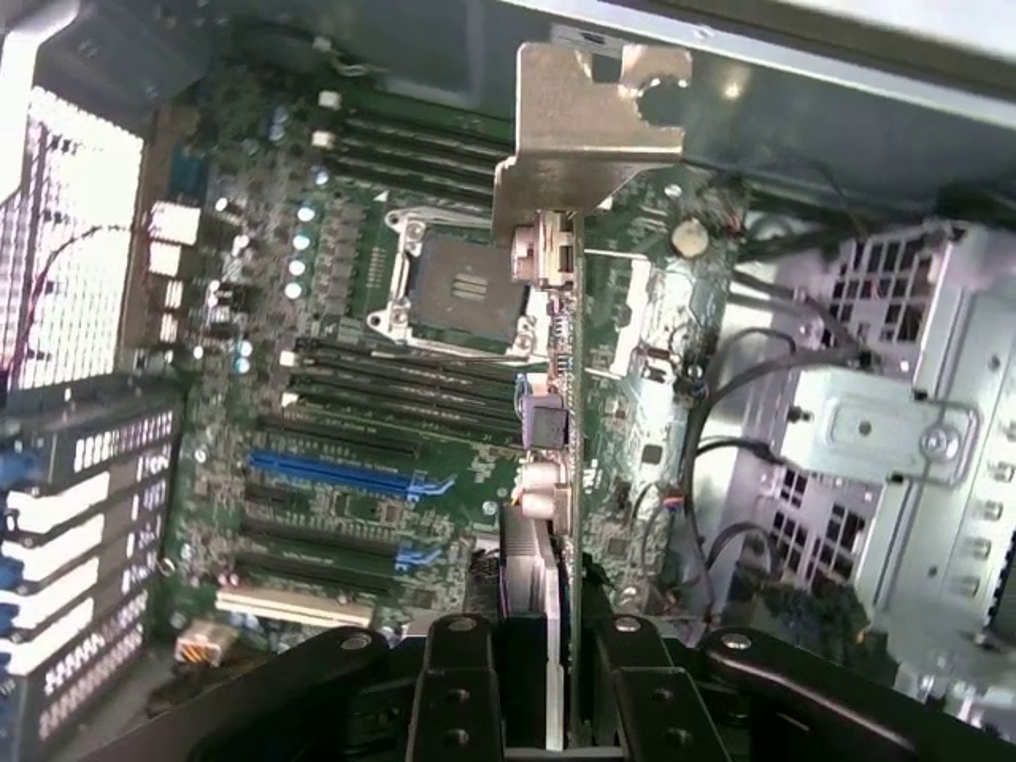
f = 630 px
With the camera at the origin and axes x right, y down, z forward, what are the coordinates of the processor chip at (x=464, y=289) in inches?
Answer:
[-0.9, -2.1, 13.5]
